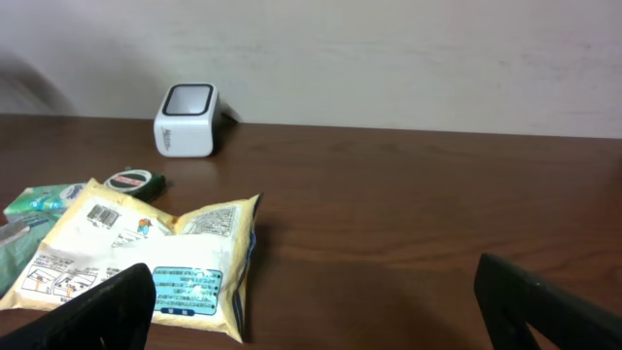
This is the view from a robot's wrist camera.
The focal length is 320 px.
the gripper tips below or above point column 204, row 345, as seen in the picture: above
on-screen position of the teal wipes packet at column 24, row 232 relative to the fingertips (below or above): above
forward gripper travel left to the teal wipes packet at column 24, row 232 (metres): 0.171
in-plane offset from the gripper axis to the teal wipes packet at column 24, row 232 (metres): 0.268 left / 0.102 down
